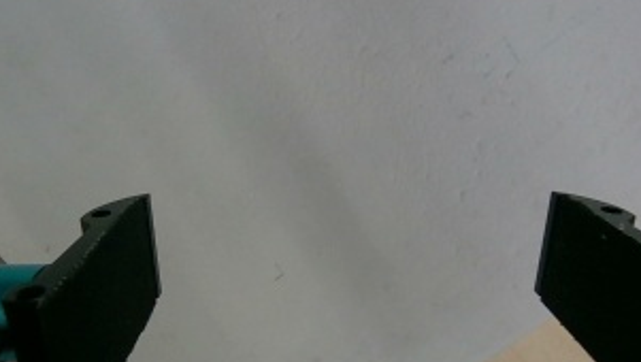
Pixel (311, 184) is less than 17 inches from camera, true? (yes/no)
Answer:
Yes
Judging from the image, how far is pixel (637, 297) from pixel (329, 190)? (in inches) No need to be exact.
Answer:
Straight line: 6 inches.
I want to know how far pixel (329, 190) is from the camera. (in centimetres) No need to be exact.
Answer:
22 centimetres.
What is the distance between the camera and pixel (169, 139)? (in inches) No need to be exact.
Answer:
Looks like 8 inches.
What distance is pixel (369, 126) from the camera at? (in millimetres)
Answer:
Roughly 217 millimetres from the viewpoint.
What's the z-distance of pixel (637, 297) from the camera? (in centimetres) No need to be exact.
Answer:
I'd estimate 8 centimetres.
